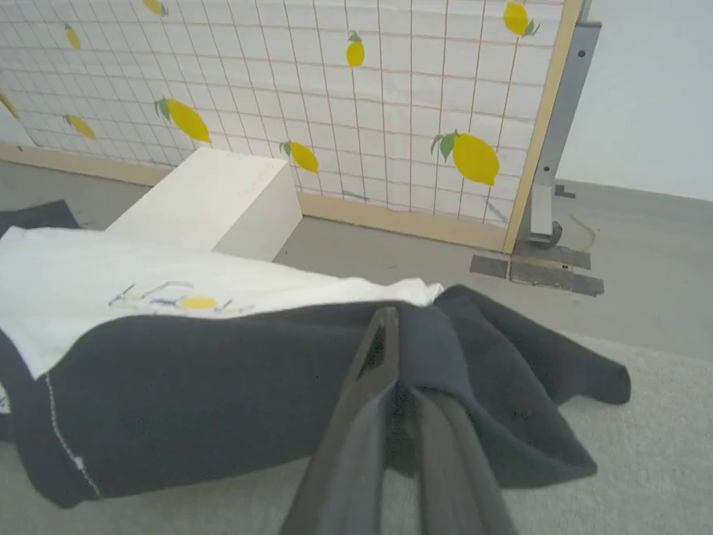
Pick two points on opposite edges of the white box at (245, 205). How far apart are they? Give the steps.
Actual span ≈ 30.2 cm
Edges: (150, 190), (301, 214)
Span in the image = √((301 − 150)² + (214 − 190)²) = 153 px
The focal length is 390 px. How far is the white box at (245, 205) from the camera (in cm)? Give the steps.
Distance from the camera = focal length × actual span ÷ span in the image = 390 × 30.2 ÷ 153 = 77.0 cm
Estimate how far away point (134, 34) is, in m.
0.693
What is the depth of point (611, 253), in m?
0.786
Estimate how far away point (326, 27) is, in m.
0.587
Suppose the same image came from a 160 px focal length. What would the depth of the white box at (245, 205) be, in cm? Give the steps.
Distance from the camera = focal length × actual span ÷ span in the image = 160 × 30.2 ÷ 153 = 31.6 cm
